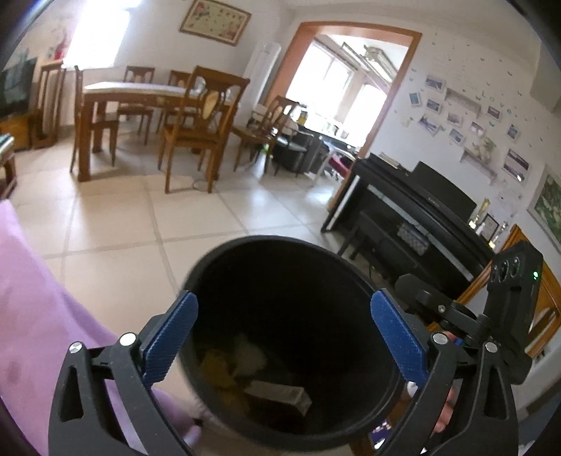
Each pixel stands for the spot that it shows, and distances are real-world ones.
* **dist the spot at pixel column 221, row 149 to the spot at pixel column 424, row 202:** 5 feet.
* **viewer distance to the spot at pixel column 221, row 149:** 5 feet.
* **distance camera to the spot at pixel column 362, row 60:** 8 feet.
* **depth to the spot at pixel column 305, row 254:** 1 foot.
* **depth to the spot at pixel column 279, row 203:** 7 feet.
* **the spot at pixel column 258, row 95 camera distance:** 8 feet.
